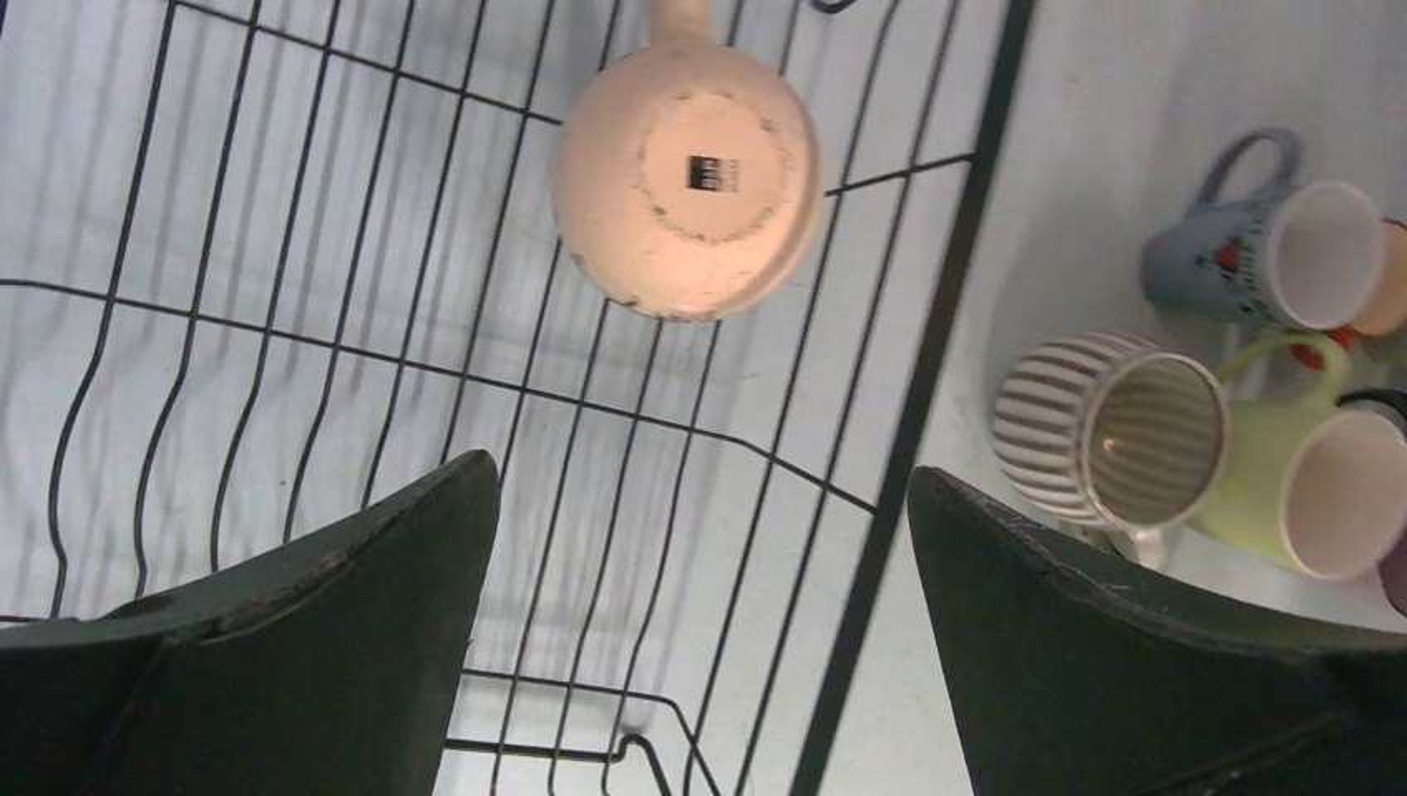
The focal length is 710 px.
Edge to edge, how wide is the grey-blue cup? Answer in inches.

Approx. 3.8in.

